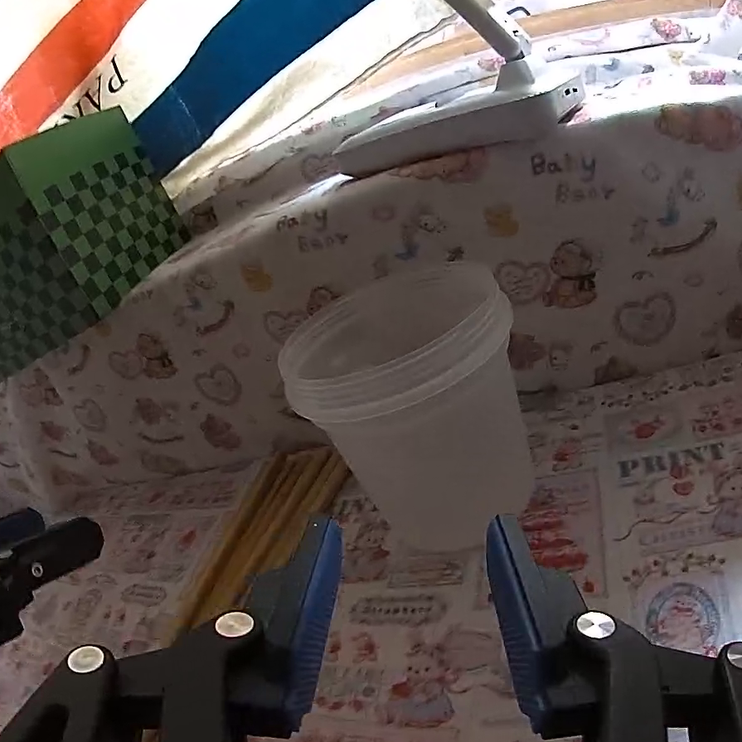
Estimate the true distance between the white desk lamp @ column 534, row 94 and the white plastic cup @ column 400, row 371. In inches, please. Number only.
5.4
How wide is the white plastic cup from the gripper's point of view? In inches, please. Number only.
3.1
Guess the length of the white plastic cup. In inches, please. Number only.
5.2
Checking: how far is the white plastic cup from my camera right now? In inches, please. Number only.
6.6
